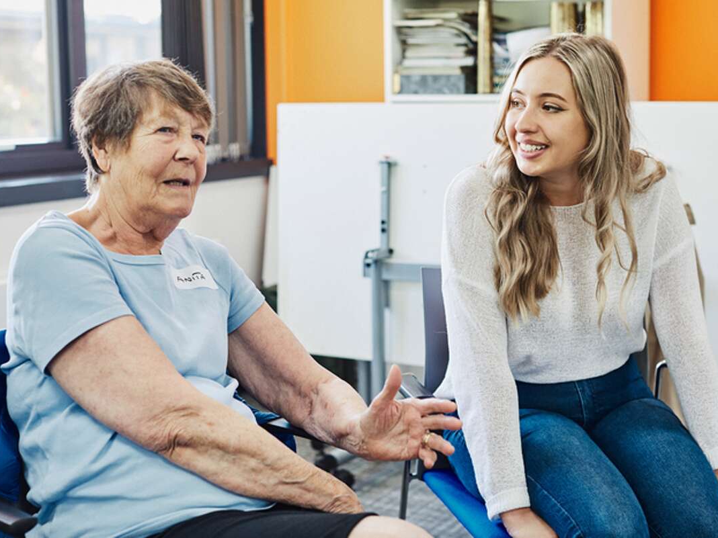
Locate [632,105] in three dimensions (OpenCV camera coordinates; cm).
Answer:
(83, -50, 295)

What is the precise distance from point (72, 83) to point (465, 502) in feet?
7.48

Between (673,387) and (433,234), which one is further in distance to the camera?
(433,234)

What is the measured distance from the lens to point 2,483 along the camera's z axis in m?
1.54

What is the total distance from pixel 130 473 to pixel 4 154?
203 cm

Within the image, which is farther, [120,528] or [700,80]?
[700,80]

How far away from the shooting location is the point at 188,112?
5.34ft

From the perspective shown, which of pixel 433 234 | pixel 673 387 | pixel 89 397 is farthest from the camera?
pixel 433 234

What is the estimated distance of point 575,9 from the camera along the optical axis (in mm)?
3311

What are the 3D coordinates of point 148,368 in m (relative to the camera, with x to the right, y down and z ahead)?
(-0.31, 0.15, 1.44)

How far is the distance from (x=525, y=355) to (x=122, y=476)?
78 cm

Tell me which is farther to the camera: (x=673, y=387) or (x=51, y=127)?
(x=51, y=127)

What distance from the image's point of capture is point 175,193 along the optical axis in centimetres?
161

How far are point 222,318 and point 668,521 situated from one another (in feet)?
2.73

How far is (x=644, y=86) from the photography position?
11.6 ft

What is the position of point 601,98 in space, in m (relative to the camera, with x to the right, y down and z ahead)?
(0.46, -0.32, 1.83)

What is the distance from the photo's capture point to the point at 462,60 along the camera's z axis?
3354 mm

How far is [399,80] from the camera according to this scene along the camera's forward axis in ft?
11.3

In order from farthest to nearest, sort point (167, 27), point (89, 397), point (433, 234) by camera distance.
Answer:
point (167, 27)
point (433, 234)
point (89, 397)

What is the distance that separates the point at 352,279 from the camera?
131 inches

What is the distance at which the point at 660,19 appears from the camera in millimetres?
3576

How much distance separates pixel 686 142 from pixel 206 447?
6.61ft

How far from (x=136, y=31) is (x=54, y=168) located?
72 cm
